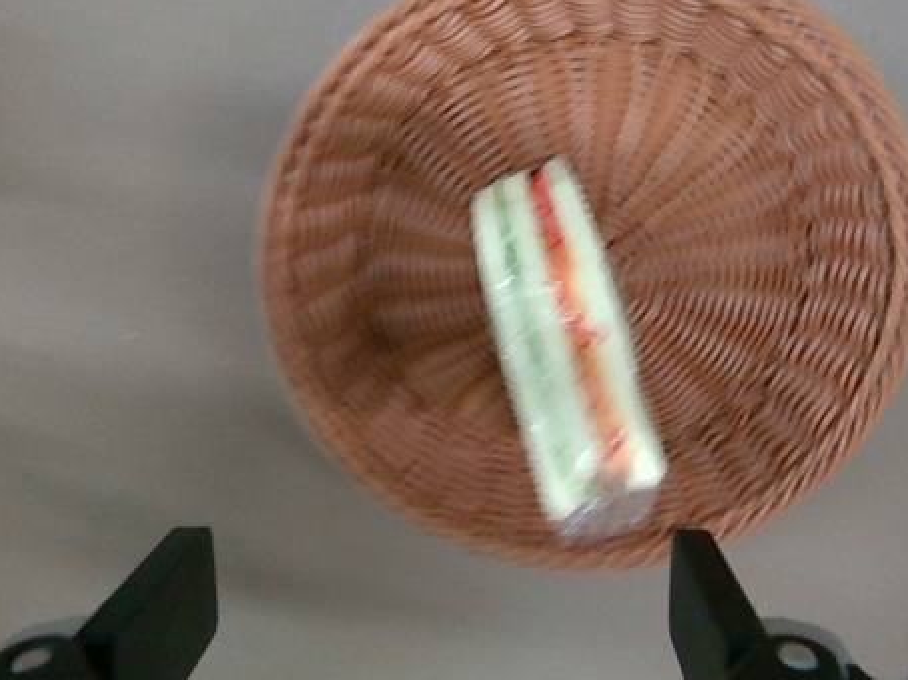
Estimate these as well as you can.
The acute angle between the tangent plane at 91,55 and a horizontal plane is 0 deg.
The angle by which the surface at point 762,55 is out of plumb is 23 deg.
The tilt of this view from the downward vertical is 23 deg.
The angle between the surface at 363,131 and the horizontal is 55 deg.
